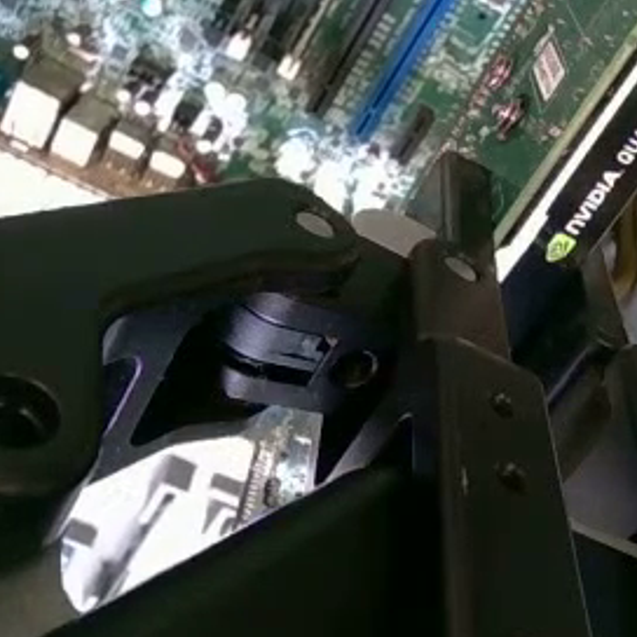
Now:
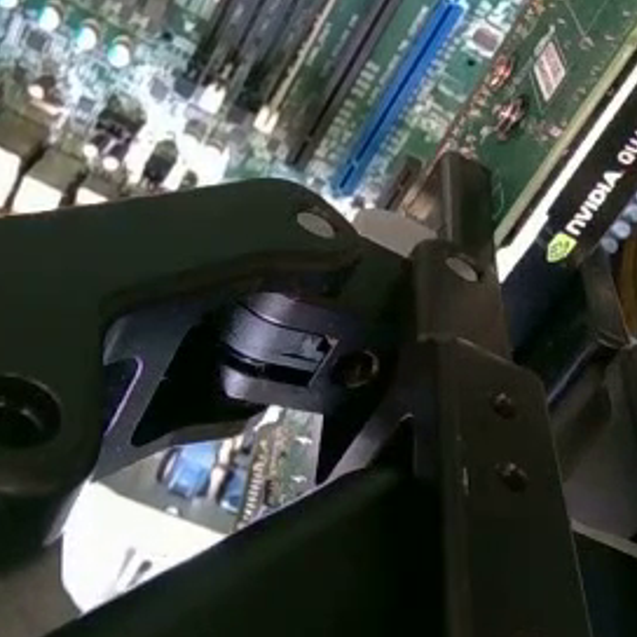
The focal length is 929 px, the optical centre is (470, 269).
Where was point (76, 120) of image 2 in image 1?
[110, 67]
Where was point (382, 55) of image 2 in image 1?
[398, 8]
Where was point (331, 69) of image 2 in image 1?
[350, 20]
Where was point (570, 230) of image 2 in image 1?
moved
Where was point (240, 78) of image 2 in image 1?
[264, 28]
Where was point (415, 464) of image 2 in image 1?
on the gripper
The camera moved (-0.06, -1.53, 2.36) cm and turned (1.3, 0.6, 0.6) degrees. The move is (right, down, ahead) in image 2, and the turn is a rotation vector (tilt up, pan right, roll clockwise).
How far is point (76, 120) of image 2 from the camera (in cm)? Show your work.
Same point in image 1: (110, 67)
Lens distortion: small
With the camera's turn undone = (110, 67) rotated by (-1.3, -0.6, -0.6) degrees = (98, 92)
Shift in y = 92 − 120 = -28 px
Pixels from centre = 92 − 269 = -177 px
Depth = (focal length × move down − pixels from centre × move ahead) ÷ shift = (929 × (-1.53) − (-177) × 2.36) ÷ (-28) = (-1421.37 − (-417.72)) ÷ (-28) = -1003.65 ÷ (-28) = 35.8 cm
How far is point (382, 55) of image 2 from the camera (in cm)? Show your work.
Same point in image 1: (398, 8)
Lens distortion: small
With the camera's turn undone = (398, 8) rotated by (-1.3, -0.6, -0.6) degrees = (386, 31)
Shift in y = 31 − 55 = -24 px
Pixels from centre = 31 − 269 = -238 px
Depth = (focal length × move down − pixels from centre × move ahead) ÷ shift = (929 × (-1.53) − (-238) × 2.36) ÷ (-24) = (-1421.37 − (-561.68)) ÷ (-24) = -859.69 ÷ (-24) = 35.8 cm
